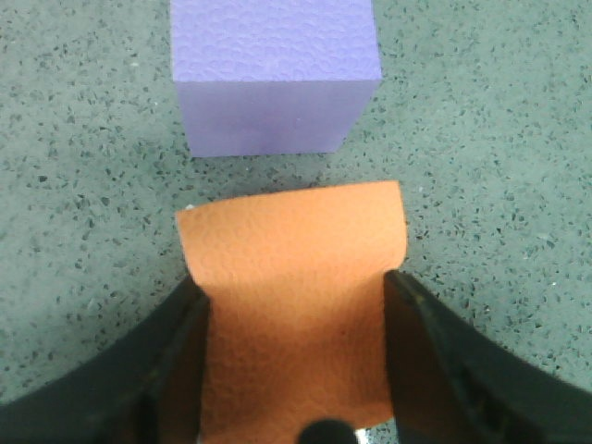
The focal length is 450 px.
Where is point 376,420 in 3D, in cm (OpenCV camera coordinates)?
(1.9, 5.4, 11.2)

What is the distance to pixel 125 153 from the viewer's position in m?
0.178

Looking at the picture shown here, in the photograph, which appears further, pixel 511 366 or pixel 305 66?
pixel 305 66

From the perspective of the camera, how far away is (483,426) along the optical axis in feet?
0.231

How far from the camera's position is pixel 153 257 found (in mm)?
169

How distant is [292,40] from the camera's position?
13.1 centimetres

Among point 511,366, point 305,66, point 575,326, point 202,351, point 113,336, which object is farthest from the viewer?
point 575,326

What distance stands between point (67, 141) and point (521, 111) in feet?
0.632

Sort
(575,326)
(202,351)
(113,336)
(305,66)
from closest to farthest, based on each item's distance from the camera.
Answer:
(202,351), (305,66), (113,336), (575,326)

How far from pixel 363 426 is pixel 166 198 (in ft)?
0.354

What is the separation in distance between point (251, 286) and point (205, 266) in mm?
12

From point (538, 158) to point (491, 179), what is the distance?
2.6cm

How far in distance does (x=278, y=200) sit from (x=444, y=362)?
0.181ft

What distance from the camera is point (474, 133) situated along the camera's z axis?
0.658ft

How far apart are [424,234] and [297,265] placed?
90 millimetres

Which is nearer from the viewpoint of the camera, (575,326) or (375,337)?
(375,337)

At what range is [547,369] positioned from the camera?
0.178m

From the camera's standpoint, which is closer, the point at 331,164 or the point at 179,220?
the point at 179,220

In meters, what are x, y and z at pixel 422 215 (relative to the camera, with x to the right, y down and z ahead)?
(0.052, 0.006, 0.187)

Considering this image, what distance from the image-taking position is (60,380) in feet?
0.235

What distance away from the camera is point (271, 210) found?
0.379 ft

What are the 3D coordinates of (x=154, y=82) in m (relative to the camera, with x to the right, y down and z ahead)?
(-0.059, -0.049, 0.187)

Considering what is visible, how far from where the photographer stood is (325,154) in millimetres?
188
